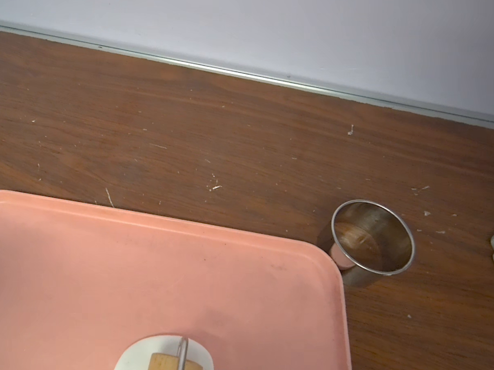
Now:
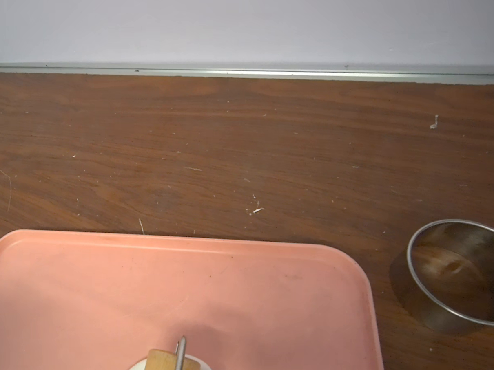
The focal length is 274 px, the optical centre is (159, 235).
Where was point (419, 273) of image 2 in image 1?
[340, 242]
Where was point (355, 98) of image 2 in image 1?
[295, 103]
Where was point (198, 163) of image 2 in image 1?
[163, 141]
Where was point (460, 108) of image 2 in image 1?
[368, 121]
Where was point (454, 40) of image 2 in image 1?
[366, 68]
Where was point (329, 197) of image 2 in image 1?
[274, 180]
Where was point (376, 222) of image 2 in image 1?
[308, 203]
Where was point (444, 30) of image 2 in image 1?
[360, 58]
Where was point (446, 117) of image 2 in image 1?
[358, 127]
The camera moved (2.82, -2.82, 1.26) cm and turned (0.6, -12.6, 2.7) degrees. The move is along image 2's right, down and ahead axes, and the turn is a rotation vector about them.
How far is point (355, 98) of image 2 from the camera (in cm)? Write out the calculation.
In image 1: (295, 103)
Lens distortion: small, but non-square pixels can throw off triangulation
Estimated depth ≈ 31.5 cm
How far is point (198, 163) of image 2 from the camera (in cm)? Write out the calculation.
In image 1: (163, 141)
Lens distortion: small, but non-square pixels can throw off triangulation
Estimated depth ≈ 32.0 cm
